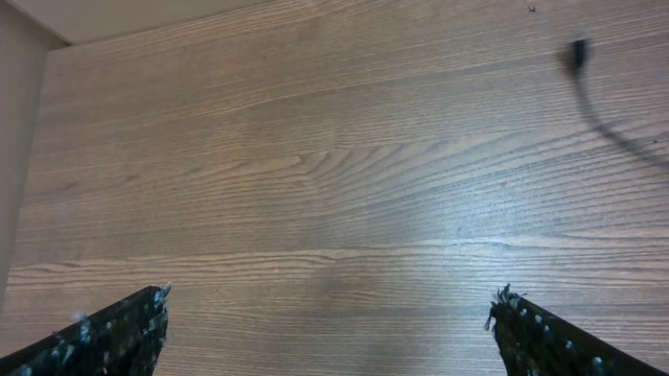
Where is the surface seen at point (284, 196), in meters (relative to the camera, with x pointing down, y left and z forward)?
(0.011, 0.066, 0.444)

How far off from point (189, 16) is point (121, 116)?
0.645 ft

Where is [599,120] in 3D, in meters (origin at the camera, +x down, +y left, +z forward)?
(-0.077, -0.298, 0.379)

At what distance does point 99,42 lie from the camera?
591mm

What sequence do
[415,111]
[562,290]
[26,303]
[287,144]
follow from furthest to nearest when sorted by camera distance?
1. [26,303]
2. [287,144]
3. [415,111]
4. [562,290]

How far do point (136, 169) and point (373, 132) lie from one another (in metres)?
0.359

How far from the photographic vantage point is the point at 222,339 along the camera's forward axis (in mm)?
420

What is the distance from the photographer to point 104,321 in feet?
0.240

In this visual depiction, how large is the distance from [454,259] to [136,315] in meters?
0.354

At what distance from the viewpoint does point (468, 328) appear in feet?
1.187

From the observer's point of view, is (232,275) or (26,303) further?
(26,303)

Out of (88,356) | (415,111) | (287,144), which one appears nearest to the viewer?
(88,356)

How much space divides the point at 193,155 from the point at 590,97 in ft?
1.681

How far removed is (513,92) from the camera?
1.338 feet

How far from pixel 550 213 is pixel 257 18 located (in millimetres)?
485

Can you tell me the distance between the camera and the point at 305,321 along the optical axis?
0.402 m

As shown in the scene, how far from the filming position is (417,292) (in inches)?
15.02

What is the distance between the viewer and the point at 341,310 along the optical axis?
0.396 metres

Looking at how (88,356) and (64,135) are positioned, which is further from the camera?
(64,135)

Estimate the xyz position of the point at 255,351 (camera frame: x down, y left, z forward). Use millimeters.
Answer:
(196, 96, 407)

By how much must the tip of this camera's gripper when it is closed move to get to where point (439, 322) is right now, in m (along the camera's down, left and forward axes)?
(0.113, -0.115, 0.274)

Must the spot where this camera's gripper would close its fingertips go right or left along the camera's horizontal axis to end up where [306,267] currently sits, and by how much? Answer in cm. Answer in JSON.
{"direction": "left", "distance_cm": 3.4}

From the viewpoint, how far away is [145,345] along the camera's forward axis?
0.085 metres

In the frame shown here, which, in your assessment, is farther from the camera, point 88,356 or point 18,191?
point 18,191

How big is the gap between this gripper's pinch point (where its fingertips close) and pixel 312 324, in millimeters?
331

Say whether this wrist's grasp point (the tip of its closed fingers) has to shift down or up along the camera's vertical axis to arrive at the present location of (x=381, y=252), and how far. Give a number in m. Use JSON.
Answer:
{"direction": "down", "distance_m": 0.041}
